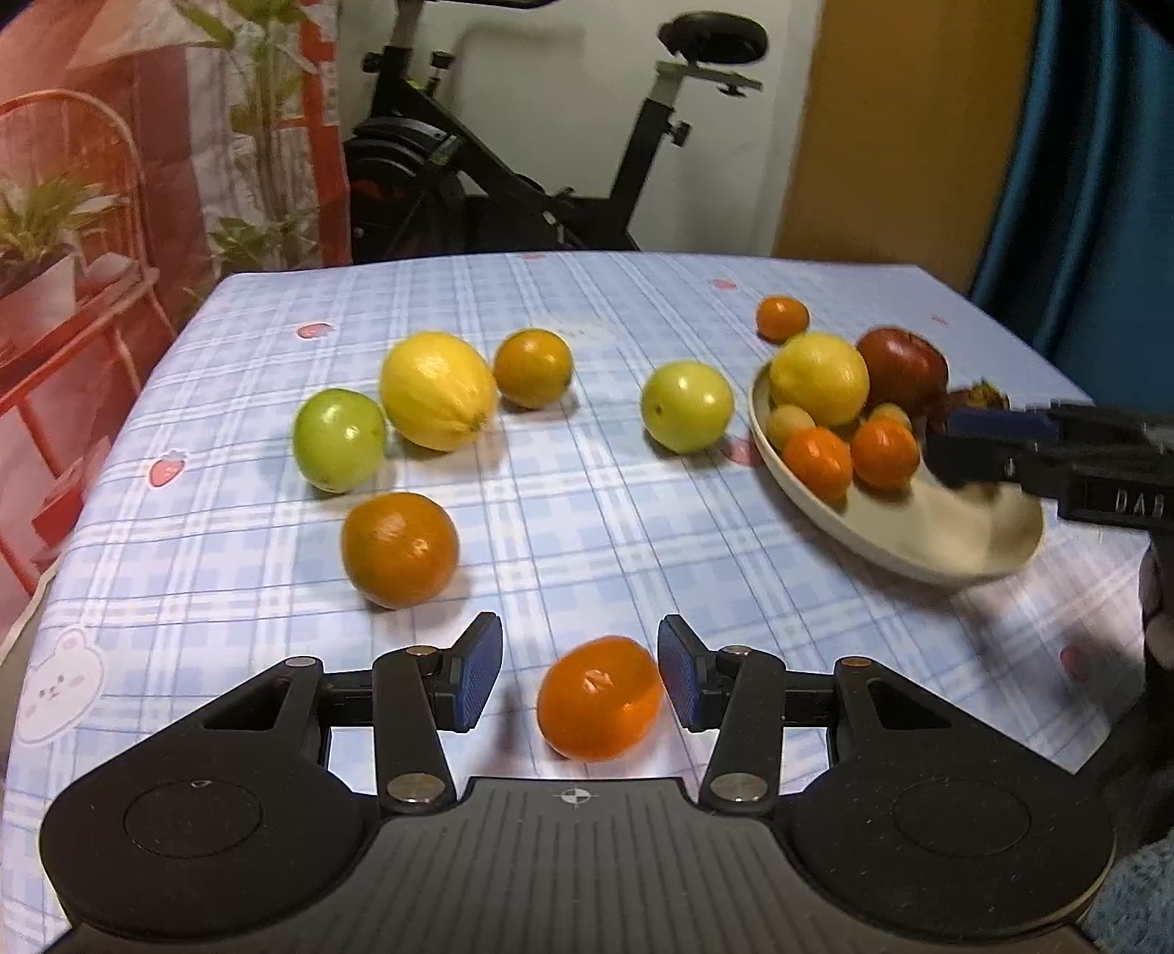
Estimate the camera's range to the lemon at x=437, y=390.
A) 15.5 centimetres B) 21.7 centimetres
B)
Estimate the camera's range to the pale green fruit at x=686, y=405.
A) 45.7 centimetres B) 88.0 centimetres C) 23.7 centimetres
C)
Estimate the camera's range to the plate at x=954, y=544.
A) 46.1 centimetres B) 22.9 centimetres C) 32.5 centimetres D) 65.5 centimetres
B)
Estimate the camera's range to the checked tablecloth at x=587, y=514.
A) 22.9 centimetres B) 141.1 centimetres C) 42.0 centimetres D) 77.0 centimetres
A)
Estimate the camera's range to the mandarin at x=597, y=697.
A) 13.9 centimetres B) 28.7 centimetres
A)
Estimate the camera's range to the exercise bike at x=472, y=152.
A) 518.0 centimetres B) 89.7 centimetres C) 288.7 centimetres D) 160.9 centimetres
B)
